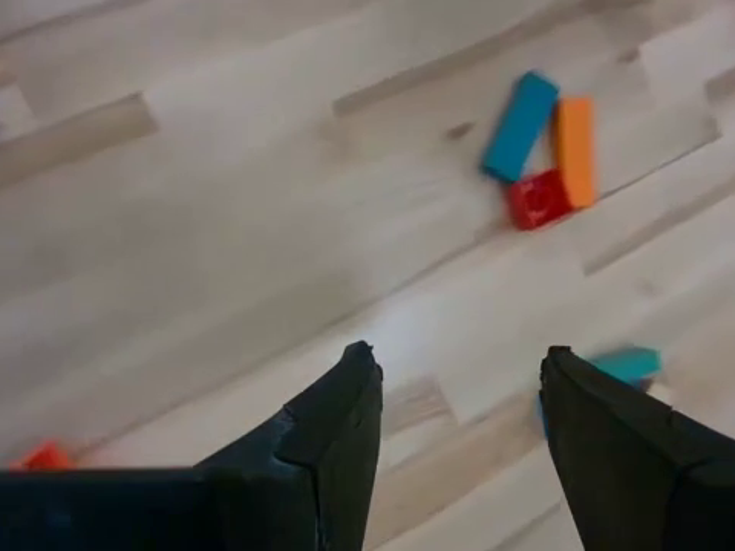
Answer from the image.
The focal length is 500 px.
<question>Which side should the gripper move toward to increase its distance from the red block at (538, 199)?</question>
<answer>Left</answer>
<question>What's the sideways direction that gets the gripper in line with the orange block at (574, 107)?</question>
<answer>Right</answer>
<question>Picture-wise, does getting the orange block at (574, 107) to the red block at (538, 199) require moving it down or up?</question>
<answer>Down</answer>
